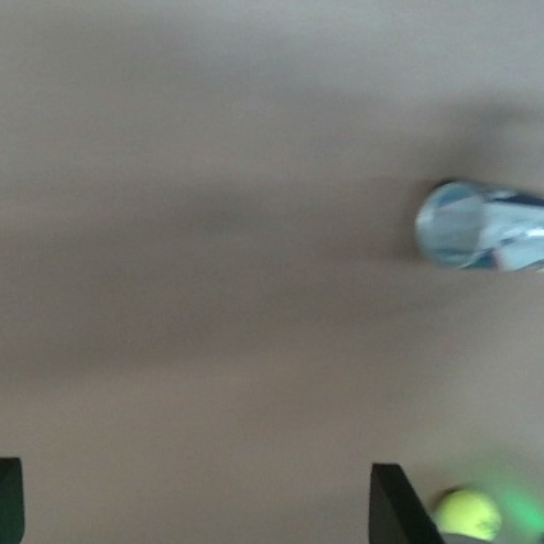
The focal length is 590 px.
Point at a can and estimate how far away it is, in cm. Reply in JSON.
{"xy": [521, 227], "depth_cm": 51.1}
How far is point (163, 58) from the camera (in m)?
0.382
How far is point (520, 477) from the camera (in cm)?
81.5
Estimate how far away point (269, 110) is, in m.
0.429
